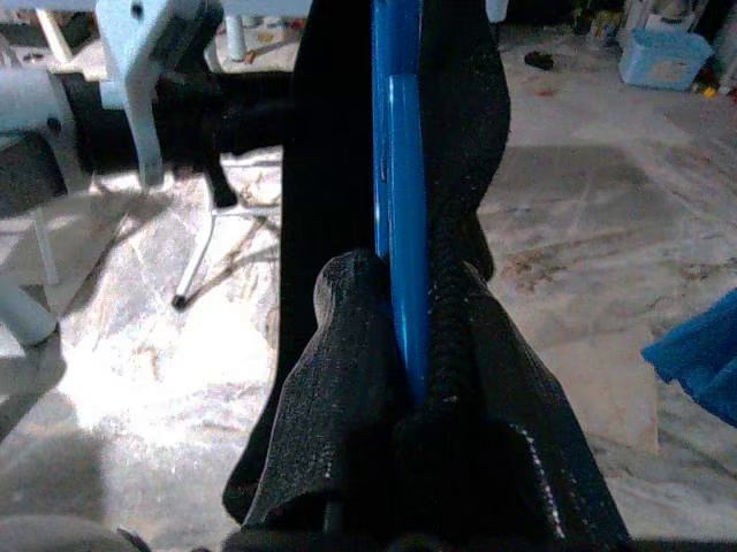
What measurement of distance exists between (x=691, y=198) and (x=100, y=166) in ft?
5.385

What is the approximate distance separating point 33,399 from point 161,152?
100.2 cm

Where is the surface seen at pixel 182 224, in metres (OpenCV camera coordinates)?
(-0.521, -0.127, 1.327)

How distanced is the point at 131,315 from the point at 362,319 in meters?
1.190

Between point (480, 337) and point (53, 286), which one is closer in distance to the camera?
point (480, 337)

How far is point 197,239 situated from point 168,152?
111.6cm

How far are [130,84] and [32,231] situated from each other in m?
1.362

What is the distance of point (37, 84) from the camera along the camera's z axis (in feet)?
0.685

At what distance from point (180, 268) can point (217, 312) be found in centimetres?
19.0

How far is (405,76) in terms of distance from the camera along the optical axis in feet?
0.284

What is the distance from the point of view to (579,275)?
1.189 meters

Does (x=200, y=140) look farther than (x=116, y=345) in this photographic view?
No

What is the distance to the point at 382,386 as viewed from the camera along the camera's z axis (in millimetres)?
60

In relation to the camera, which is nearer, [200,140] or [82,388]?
[200,140]

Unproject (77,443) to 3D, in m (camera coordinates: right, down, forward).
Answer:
(-0.559, 0.336, 0.907)

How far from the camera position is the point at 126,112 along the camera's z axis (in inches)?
8.47

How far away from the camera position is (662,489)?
0.858 meters

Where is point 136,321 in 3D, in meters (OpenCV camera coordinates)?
(-0.542, 0.121, 1.103)

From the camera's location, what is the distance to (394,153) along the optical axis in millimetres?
79

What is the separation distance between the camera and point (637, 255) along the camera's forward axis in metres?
1.244

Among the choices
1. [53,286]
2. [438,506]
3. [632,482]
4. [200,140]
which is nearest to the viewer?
[438,506]

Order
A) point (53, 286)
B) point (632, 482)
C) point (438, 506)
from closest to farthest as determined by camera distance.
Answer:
point (438, 506)
point (632, 482)
point (53, 286)

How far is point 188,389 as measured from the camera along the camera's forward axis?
0.976m
